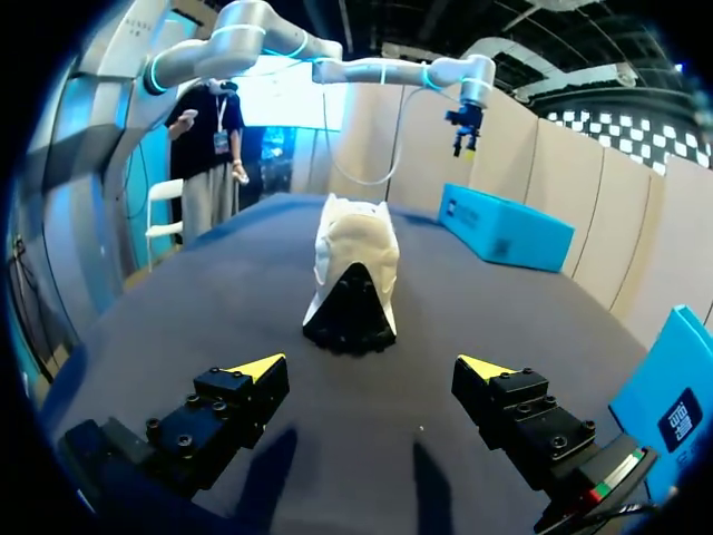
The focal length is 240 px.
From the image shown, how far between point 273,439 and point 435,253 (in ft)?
1.472

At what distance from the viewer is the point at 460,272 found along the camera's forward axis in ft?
1.364

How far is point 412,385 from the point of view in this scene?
18.5cm

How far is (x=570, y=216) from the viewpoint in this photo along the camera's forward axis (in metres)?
1.549

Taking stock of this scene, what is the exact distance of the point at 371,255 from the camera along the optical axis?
18.4 cm

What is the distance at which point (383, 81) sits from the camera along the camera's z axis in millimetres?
603

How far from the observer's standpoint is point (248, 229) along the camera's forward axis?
1.584 ft

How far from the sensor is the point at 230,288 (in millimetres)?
270

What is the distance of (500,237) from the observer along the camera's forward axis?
1.539 ft

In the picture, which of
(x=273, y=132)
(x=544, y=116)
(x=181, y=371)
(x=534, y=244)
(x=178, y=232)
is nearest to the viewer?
(x=181, y=371)

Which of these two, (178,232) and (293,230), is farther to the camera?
(178,232)

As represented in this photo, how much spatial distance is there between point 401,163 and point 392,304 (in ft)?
6.010

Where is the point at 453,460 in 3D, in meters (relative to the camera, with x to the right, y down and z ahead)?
(0.058, 0.132, 0.120)

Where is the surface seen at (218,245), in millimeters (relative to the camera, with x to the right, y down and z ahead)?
(-296, -55, 382)

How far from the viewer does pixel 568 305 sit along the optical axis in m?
0.355

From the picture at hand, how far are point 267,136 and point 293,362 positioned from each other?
2.309m

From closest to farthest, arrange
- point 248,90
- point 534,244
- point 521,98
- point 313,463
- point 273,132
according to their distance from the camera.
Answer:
point 313,463
point 534,244
point 248,90
point 273,132
point 521,98

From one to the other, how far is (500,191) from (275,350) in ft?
7.384

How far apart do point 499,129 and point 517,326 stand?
2042mm

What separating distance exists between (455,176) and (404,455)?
6.612 feet

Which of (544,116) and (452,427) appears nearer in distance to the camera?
(452,427)

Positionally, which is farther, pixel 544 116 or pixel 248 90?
pixel 544 116

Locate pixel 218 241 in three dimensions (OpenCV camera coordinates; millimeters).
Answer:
(-311, -67, 399)
